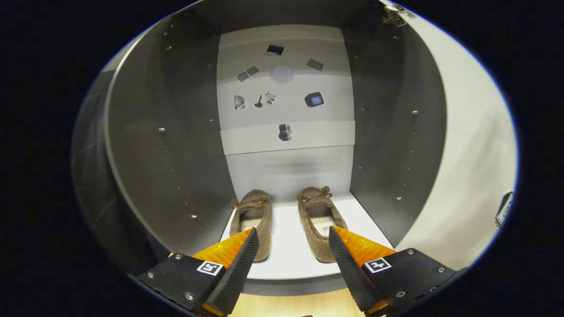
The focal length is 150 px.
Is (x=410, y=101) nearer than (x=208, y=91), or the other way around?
(x=410, y=101)

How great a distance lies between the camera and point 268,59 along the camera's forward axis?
12.31 inches

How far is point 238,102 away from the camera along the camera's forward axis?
34.3 cm

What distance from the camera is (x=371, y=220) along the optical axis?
0.913 ft

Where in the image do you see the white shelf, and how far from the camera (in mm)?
(291, 254), 228 mm

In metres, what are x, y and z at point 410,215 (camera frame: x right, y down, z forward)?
(0.193, 0.096, 0.156)

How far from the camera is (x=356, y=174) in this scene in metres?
0.367

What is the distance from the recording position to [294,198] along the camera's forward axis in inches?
16.41

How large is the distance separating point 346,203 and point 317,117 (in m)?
0.261

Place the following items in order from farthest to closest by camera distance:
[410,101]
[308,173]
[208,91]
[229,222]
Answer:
[308,173] > [229,222] > [208,91] > [410,101]

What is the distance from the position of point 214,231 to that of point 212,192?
0.091 m

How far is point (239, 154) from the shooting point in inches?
14.90

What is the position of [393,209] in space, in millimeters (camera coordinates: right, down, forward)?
(195, 100, 203)

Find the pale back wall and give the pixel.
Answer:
[287,98]

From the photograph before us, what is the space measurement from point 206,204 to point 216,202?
0.134ft

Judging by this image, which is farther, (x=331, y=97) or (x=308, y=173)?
(x=308, y=173)

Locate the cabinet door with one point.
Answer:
(462,146)

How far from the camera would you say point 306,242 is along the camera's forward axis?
254 mm

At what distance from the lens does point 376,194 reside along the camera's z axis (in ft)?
0.887

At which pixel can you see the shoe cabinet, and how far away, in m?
[174,146], 0.185 m

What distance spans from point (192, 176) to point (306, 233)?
8.87 inches
